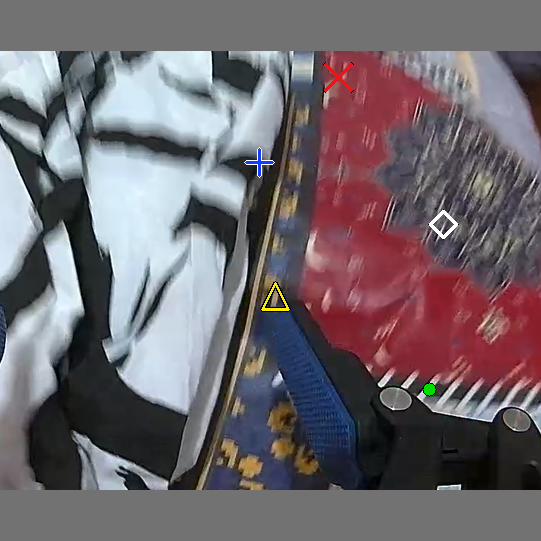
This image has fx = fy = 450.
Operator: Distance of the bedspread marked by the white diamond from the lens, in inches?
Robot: The depth is 8 inches.
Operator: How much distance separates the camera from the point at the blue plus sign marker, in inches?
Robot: I'd estimate 8 inches.
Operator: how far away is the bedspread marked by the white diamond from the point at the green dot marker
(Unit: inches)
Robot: roughly 3 inches
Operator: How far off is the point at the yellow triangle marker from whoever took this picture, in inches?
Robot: About 8 inches.
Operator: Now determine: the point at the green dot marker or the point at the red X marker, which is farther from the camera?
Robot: It would be the point at the red X marker.
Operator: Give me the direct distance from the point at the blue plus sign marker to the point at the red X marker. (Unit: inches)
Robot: approx 4 inches
